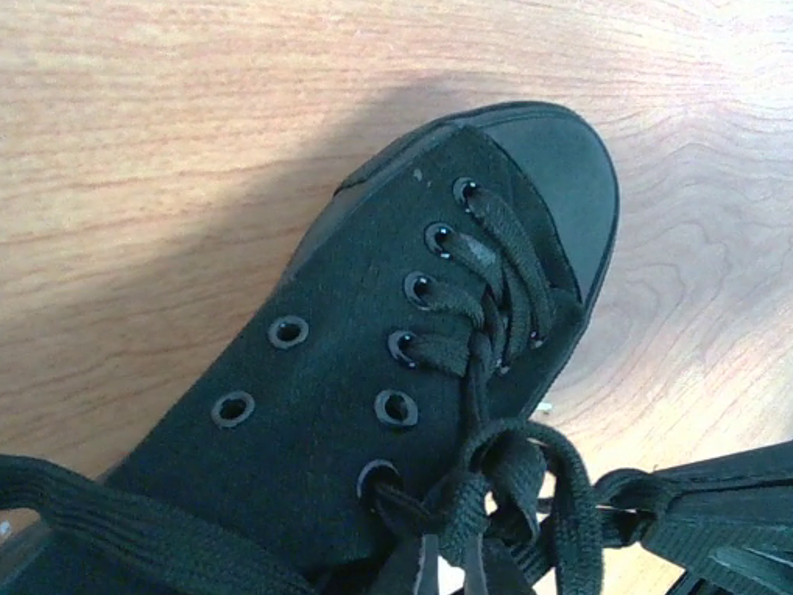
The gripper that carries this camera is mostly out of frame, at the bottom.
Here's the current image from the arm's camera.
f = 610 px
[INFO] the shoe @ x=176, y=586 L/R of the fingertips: Left.
